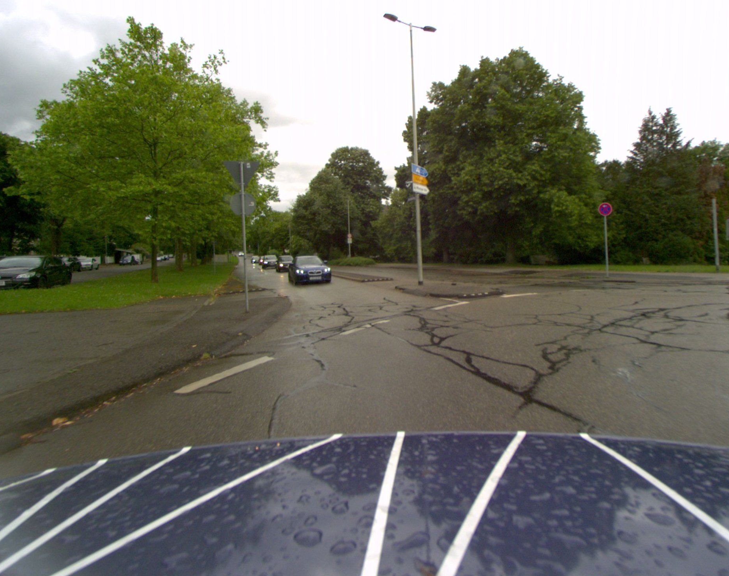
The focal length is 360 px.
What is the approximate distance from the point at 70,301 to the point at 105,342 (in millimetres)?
6706

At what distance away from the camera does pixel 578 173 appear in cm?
2282

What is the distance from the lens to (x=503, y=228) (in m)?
26.1

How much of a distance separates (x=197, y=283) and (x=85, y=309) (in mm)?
8909

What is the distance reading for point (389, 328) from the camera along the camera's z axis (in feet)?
24.9

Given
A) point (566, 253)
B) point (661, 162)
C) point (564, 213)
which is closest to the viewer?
point (564, 213)

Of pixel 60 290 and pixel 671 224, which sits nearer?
pixel 60 290

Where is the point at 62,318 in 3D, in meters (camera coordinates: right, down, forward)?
(-7.70, 0.71, 10.27)

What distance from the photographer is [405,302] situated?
11.0 m

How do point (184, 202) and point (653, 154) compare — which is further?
point (653, 154)

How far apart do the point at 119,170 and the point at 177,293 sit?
592 cm

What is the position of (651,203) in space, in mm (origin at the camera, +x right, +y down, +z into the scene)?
(22591, -6588, 25282)

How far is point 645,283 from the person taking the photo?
13103 mm

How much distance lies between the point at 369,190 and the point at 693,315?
51.7 m

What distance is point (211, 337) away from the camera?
7.39m

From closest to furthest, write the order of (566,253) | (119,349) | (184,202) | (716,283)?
(119,349)
(716,283)
(184,202)
(566,253)

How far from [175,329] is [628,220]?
33002 mm

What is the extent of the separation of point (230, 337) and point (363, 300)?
553 centimetres

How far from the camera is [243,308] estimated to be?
10.8 meters

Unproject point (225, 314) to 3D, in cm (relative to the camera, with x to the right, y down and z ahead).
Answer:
(-365, 66, 1015)

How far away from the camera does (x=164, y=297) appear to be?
15371 millimetres

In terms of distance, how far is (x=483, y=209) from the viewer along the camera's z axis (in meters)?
22.3

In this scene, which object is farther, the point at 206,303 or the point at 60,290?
the point at 60,290
